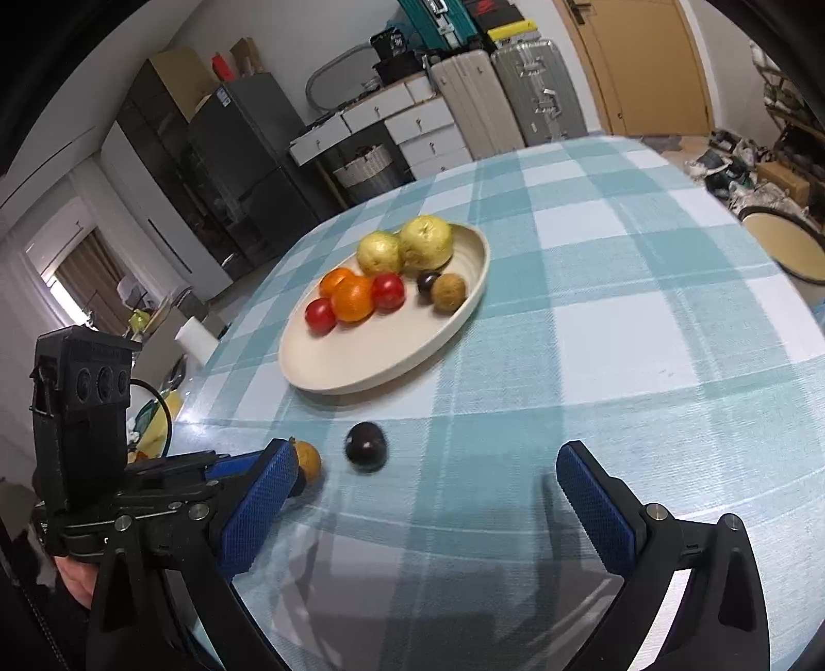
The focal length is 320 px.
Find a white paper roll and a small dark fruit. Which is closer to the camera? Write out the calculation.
White paper roll: at (193, 336), depth ≈ 60.8 cm
Small dark fruit: at (365, 448), depth ≈ 17.0 cm
Depths: 17.0 < 60.8
Answer: small dark fruit
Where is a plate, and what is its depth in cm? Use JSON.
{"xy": [356, 357], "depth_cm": 25.4}
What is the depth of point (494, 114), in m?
1.320
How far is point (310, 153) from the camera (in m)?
1.681
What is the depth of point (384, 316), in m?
0.273
